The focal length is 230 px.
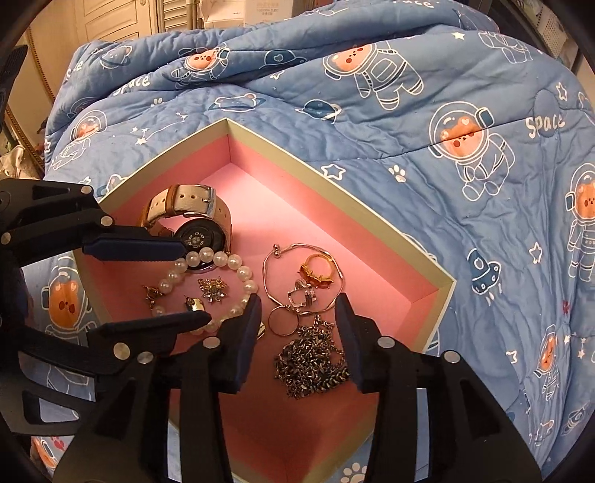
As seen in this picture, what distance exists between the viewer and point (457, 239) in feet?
0.60

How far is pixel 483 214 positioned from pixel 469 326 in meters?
0.12

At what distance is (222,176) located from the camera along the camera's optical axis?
0.18 m

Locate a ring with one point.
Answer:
(316, 273)

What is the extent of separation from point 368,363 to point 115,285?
0.548 ft

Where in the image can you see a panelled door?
[108, 18]

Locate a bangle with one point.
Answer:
(297,275)

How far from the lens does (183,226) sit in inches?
5.81

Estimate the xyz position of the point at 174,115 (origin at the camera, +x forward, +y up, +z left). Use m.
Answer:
(0.214, 0.148, 0.145)

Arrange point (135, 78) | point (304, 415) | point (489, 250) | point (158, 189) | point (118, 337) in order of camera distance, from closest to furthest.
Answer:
point (118, 337) → point (304, 415) → point (158, 189) → point (489, 250) → point (135, 78)

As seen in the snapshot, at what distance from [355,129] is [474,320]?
8.99 inches

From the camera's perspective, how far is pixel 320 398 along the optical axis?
0.11 m

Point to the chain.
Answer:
[312,360]

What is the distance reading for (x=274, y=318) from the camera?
0.14 metres

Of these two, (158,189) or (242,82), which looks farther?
(242,82)

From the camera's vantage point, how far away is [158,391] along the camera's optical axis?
0.174 ft

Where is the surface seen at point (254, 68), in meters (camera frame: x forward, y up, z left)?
(0.238, 0.227, 0.056)

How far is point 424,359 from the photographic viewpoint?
0.07m

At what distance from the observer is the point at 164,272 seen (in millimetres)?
138

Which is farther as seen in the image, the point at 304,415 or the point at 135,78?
the point at 135,78

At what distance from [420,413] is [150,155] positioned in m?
0.32
